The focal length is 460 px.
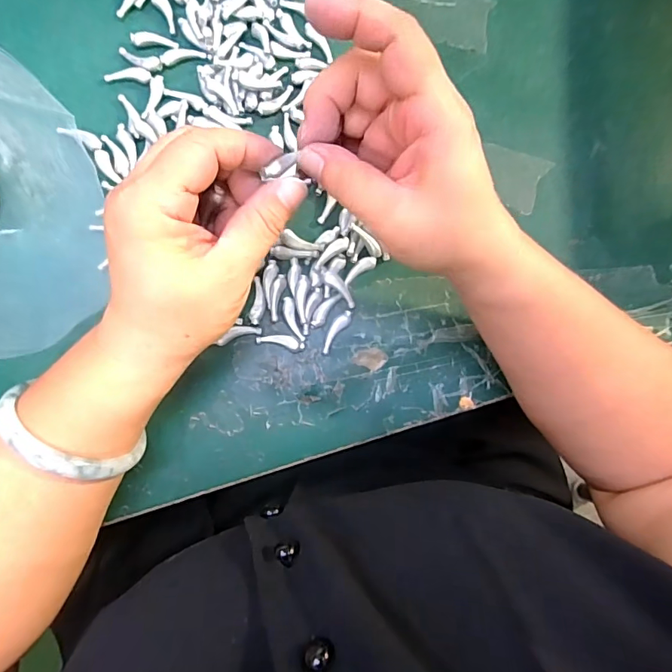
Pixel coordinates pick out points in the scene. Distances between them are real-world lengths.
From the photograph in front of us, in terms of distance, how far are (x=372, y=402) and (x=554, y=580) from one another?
13.6 cm

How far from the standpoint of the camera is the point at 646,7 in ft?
1.116

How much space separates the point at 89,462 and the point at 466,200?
207mm

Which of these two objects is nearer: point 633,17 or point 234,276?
point 234,276

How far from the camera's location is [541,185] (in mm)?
318

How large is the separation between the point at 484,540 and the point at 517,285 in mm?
118

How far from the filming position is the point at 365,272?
0.973 ft

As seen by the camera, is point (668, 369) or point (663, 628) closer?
point (663, 628)

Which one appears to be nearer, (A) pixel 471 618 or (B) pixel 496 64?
(A) pixel 471 618

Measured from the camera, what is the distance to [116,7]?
30.3 centimetres

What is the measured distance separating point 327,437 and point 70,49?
0.302m

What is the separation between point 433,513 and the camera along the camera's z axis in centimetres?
22.0

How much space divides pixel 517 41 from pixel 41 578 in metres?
0.440

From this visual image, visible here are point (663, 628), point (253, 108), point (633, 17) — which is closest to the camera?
point (663, 628)

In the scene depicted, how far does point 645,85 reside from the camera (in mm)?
330

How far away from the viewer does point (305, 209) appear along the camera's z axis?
0.300 metres

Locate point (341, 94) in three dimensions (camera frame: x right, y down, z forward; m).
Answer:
(0.002, -0.106, 0.200)

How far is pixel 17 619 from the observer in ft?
0.700

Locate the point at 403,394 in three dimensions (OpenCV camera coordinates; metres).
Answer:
(0.043, 0.037, 0.292)

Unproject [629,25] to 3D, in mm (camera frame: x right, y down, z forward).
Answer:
(218, -230, 336)

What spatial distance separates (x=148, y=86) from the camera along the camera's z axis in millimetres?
296

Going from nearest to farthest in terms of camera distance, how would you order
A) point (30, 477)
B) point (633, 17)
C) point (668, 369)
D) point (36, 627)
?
point (30, 477) < point (36, 627) < point (668, 369) < point (633, 17)

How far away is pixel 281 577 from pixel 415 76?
0.688 ft
